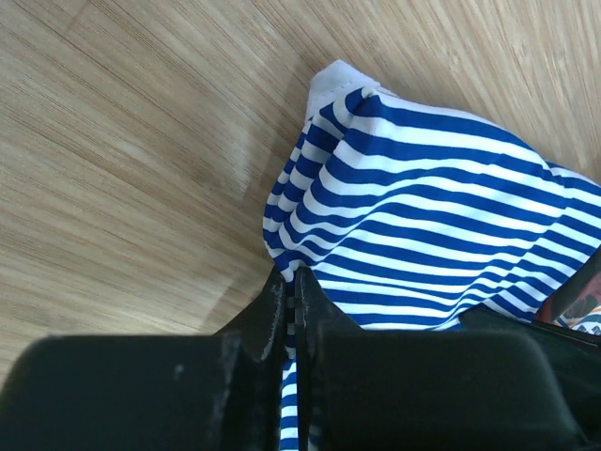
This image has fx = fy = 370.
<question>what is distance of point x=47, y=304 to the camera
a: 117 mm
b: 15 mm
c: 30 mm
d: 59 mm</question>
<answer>a</answer>
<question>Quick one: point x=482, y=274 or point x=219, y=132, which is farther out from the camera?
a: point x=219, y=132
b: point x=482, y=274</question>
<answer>b</answer>
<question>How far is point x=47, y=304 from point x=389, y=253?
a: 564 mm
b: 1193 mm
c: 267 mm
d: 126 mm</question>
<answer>d</answer>
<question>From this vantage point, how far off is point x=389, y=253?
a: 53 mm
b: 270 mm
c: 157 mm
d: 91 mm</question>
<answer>c</answer>
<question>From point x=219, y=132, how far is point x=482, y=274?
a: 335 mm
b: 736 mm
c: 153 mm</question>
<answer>c</answer>
